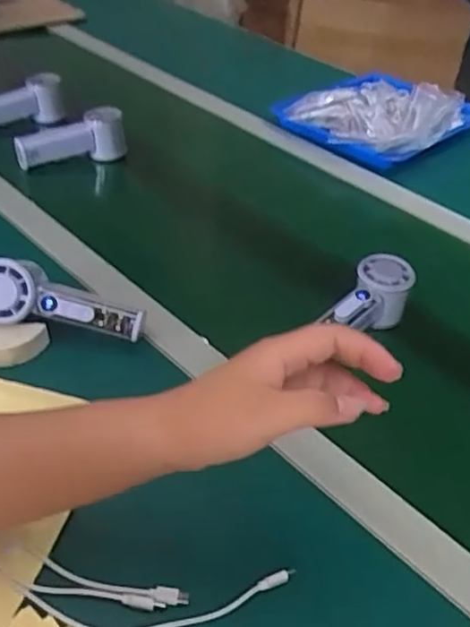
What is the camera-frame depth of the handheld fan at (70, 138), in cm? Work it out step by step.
Edge pixels: (14, 148), (124, 132)
Actual size parallel to the image plane ≈ 15.6 cm
Size in pixels = √((124 - 14)² + (148 - 132)²) = 111 px
Focal length ≈ 660 px
Depth = focal length × actual size / size in pixels = 660 × 15.6 / 111 = 92.8 cm
